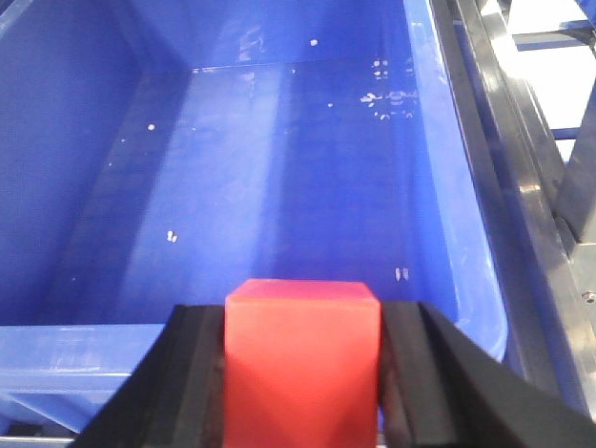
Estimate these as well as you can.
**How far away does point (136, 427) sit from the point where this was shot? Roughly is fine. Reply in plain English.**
Its depth is about 7 cm.

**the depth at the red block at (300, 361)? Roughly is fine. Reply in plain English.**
The camera is 10 cm from the red block at (300, 361).

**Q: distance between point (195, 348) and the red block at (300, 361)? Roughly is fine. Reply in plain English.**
Close to 2 cm.

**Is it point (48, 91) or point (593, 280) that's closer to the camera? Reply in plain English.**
Pretty sure it's point (593, 280).

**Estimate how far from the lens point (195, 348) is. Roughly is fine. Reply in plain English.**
Approximately 9 cm.

